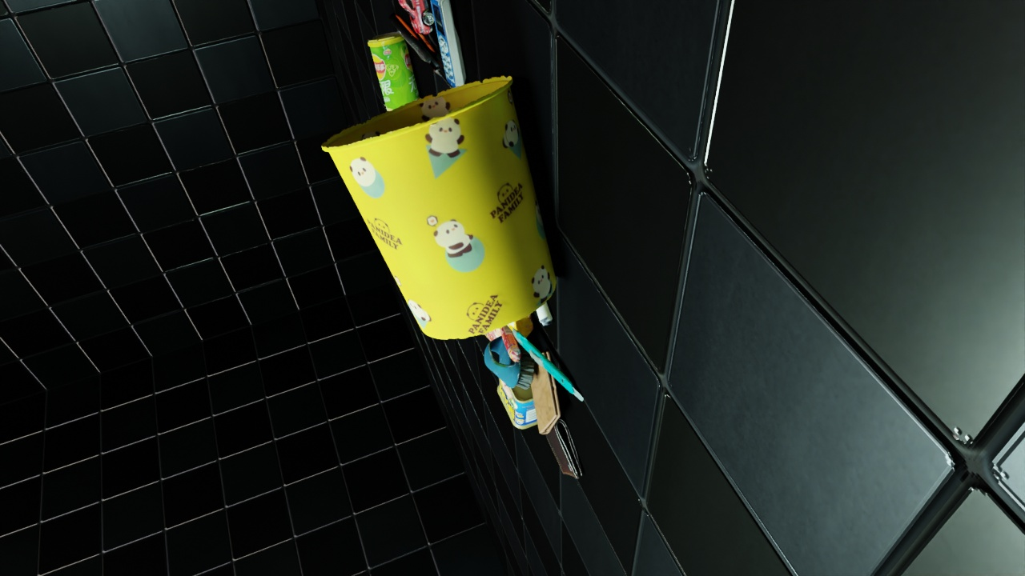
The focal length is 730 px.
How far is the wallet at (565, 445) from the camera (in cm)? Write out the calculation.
Opposite edges: (555, 423), (578, 478)
Real span across the view ≈ 9.6 cm
Span in the image = √((578 - 555)² + (478 - 423)²) = 60 px
Depth = focal length × real span / span in the image = 730 × 9.6 / 60 = 116.8 cm
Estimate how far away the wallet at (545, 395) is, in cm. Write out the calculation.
Opposite edges: (538, 364), (549, 432)
Real span across the view ≈ 10.7 cm
Span in the image = √((549 - 538)² + (432 - 364)²) = 69 px
Depth = focal length × real span / span in the image = 730 × 10.7 / 69 = 113.2 cm
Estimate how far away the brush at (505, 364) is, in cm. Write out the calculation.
Opposite edges: (484, 349), (531, 380)
Real span across the view ≈ 9.0 cm
Span in the image = √((531 - 484)² + (380 - 349)²) = 56 px
Depth = focal length × real span / span in the image = 730 × 9.0 / 56 = 117.3 cm
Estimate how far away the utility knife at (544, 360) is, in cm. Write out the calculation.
Opposite edges: (513, 331), (584, 400)
Real span across the view ≈ 14.1 cm
Span in the image = √((584 - 513)² + (400 - 331)²) = 99 px
Depth = focal length × real span / span in the image = 730 × 14.1 / 99 = 104.0 cm
